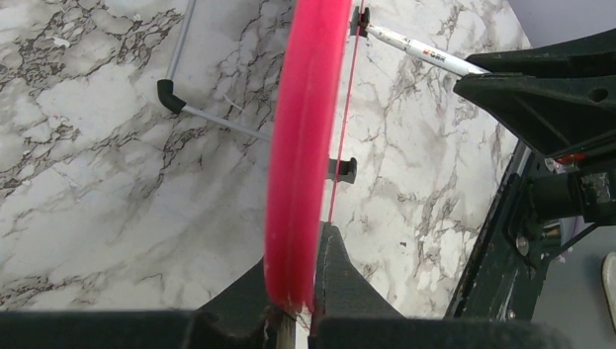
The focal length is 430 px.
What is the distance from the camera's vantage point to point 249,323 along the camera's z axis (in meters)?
0.070

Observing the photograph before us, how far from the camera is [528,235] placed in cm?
56.5

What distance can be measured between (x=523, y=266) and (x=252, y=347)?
23.34 inches

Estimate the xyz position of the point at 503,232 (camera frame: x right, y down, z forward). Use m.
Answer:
(0.251, 0.075, 0.532)

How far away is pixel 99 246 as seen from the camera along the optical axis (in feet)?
0.859

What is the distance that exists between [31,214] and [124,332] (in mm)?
255

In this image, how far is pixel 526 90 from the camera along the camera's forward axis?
0.246 m

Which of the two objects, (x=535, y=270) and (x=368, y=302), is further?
(x=535, y=270)

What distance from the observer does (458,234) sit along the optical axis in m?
0.485

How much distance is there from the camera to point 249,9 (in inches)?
14.48

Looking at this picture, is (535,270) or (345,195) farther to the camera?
(535,270)

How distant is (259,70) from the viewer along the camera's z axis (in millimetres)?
361

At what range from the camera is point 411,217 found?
0.441 metres

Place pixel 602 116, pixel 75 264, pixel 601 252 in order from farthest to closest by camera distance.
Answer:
pixel 601 252 > pixel 75 264 > pixel 602 116

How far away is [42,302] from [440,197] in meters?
0.384

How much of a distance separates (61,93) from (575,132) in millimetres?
314

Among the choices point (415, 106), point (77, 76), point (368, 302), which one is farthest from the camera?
point (415, 106)

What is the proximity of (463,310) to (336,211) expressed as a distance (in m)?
0.197

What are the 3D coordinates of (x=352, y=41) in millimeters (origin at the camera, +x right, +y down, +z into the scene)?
(46, -138, 442)

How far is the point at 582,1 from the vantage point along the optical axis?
0.675m

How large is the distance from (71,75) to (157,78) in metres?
0.054

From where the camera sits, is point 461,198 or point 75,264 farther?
point 461,198

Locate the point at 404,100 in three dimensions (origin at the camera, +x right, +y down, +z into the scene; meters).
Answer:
(0.109, -0.083, 0.475)
